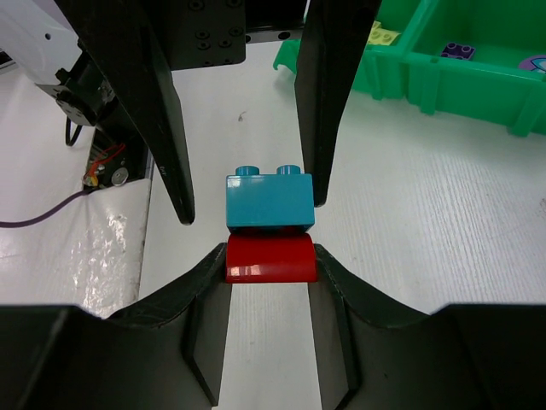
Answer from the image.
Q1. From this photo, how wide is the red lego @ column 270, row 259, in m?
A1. It's about 0.017 m across.

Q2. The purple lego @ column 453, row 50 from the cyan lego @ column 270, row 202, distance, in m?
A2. roughly 0.363 m

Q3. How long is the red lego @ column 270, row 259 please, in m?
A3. Looks like 0.031 m.

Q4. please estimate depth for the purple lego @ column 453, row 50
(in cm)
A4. It's roughly 36.8 cm from the lens.

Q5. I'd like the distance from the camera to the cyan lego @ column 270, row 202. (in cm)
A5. Somewhere near 11.9 cm.

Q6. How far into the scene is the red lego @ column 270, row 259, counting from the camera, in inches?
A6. Maybe 4.6 in.

